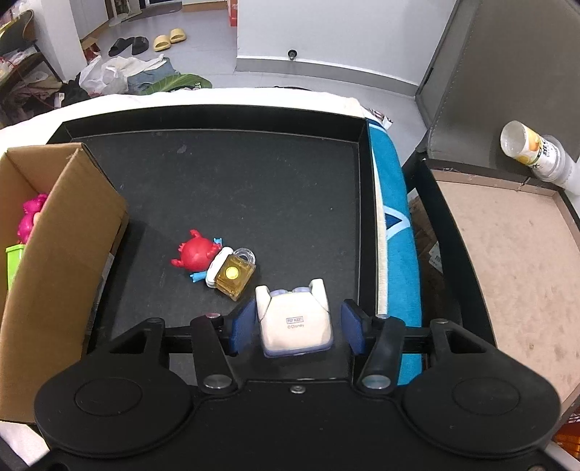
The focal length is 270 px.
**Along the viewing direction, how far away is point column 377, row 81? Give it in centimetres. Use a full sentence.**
The distance between the lens and point column 377, row 81 is 114.9 centimetres.

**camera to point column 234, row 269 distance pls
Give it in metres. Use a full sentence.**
Point column 234, row 269 is at a depth of 0.187 metres.

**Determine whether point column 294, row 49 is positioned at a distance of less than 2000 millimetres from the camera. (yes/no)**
yes

